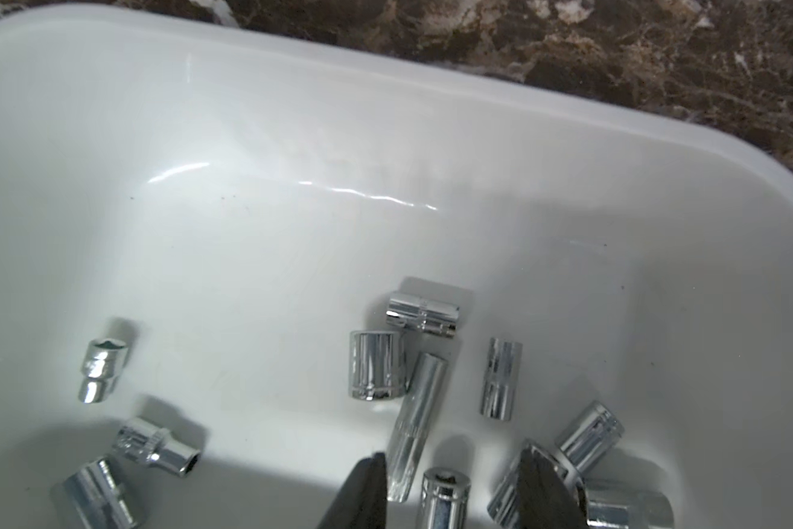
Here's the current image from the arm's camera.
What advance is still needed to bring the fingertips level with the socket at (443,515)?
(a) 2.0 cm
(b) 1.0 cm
a
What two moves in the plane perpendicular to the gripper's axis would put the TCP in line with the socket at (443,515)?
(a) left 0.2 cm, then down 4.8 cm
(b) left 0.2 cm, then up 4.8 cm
a
